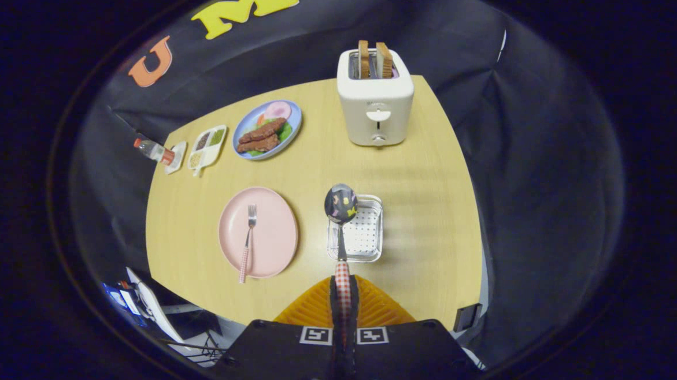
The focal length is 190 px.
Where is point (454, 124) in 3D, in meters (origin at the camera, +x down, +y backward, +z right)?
(-0.390, -0.753, 0.576)

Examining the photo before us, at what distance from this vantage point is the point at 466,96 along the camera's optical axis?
55.8 centimetres

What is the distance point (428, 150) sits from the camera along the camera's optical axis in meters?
0.37

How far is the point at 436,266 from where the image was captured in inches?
10.77

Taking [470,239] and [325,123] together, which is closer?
[470,239]

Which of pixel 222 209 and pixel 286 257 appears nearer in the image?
pixel 286 257

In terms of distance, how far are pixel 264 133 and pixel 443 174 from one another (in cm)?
41.7

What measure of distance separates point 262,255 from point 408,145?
1.343ft

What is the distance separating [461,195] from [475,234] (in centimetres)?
9.7

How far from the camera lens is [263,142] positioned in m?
0.40

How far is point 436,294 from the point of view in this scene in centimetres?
25.0

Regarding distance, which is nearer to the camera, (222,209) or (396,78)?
(396,78)

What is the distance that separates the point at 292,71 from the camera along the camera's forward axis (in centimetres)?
53.3

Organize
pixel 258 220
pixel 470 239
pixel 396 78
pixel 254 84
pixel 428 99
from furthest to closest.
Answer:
pixel 254 84 → pixel 428 99 → pixel 258 220 → pixel 470 239 → pixel 396 78

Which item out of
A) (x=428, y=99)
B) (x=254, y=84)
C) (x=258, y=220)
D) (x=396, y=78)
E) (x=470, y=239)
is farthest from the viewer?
(x=254, y=84)

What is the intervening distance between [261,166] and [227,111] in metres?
0.35

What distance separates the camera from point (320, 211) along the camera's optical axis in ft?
1.17

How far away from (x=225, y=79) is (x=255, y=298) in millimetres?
830

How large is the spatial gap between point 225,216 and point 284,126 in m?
0.29

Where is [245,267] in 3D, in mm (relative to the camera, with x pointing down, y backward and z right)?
(178, -315, -194)

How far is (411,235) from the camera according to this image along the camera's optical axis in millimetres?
307

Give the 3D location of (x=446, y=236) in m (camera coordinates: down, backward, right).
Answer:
(0.098, -0.294, 0.198)

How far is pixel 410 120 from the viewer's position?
40.3cm
